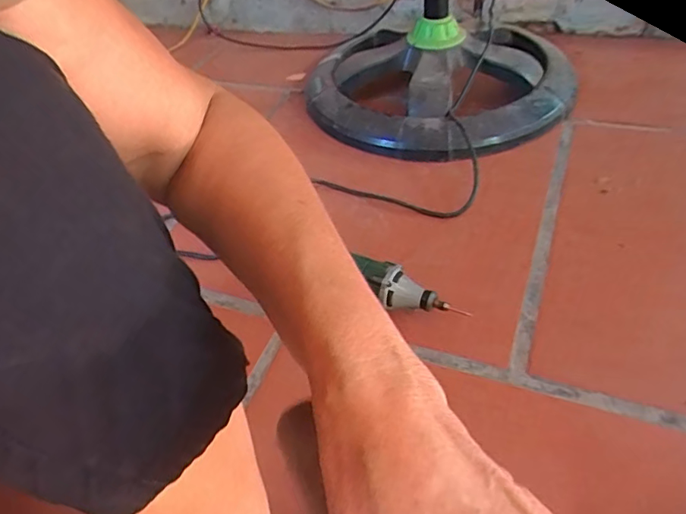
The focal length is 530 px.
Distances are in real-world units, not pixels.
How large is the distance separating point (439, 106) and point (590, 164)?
0.24m

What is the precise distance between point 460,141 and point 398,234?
0.20 meters

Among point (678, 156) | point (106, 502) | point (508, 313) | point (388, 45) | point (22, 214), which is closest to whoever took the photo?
point (22, 214)

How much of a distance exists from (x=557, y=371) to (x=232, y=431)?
411 mm

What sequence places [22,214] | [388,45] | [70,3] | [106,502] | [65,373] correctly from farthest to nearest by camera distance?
[388,45] → [106,502] → [70,3] → [65,373] → [22,214]

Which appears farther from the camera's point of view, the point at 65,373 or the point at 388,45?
the point at 388,45

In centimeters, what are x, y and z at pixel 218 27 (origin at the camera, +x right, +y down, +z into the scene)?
(-30.3, -56.0, 129.1)

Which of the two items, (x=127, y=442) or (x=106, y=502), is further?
(x=106, y=502)

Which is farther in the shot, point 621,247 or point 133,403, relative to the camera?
point 621,247

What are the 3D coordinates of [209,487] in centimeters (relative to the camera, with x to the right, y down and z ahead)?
(-6.9, 11.9, 27.4)

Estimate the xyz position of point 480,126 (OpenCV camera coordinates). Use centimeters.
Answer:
(21.4, -20.2, 82.1)

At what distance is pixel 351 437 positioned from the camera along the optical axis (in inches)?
5.93

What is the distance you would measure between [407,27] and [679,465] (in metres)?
0.83

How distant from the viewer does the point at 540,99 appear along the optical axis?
85.2 centimetres

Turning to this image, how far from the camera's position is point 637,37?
3.292 ft

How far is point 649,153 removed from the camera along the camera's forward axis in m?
0.78

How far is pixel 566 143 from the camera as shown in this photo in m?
0.82

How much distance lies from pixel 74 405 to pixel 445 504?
11.6cm

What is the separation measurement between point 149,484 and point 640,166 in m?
0.78

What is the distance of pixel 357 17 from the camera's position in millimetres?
1285

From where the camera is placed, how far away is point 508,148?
80.2cm

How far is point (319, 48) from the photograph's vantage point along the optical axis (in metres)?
1.15

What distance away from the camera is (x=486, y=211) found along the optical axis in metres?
0.73
